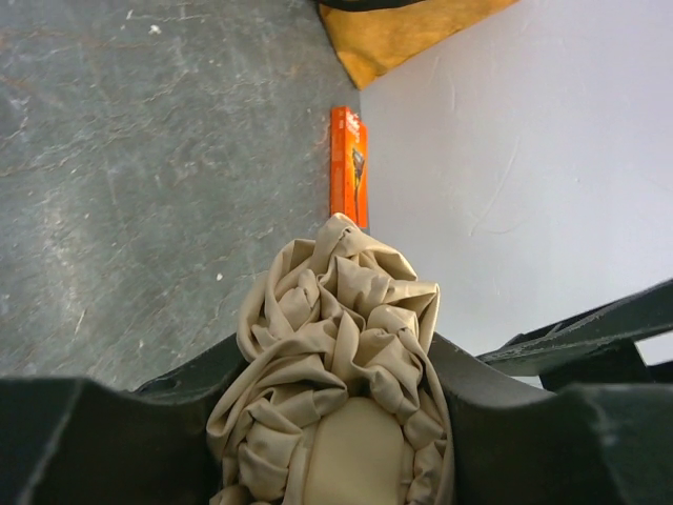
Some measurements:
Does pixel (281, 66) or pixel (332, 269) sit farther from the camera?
pixel (281, 66)
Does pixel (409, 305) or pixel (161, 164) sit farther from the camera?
pixel (161, 164)
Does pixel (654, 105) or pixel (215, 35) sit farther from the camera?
pixel (654, 105)
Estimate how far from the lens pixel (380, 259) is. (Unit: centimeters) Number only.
9.9
